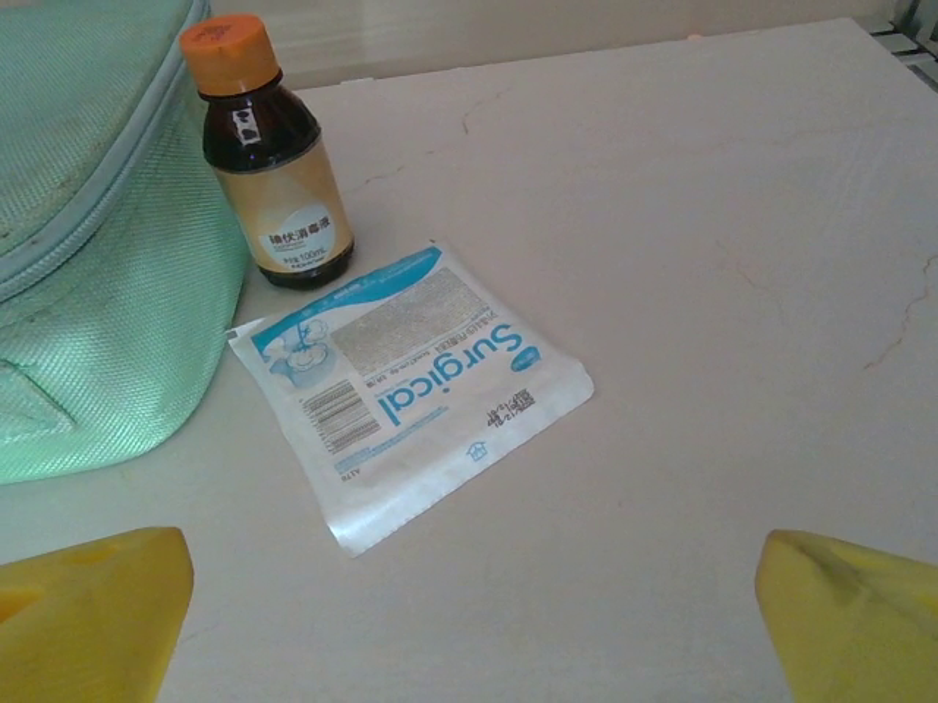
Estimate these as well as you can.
**Question:** To line up with the gripper, should the white-and-blue surgical packet travel right or left across the picture?
**Answer:** Right

**Question:** Moving the orange cap @ (232,56) horizontally to reach the white-and-blue surgical packet: right or left?
**Answer:** Right

**Question:** If the orange cap @ (232,56) were slid to the white-and-blue surgical packet, which way would it move in the image, down or up?
**Answer:** Down

**Question:** Will the fingertips stop short of the white-and-blue surgical packet if the gripper is pushed forward 5 cm?
**Answer:** Yes

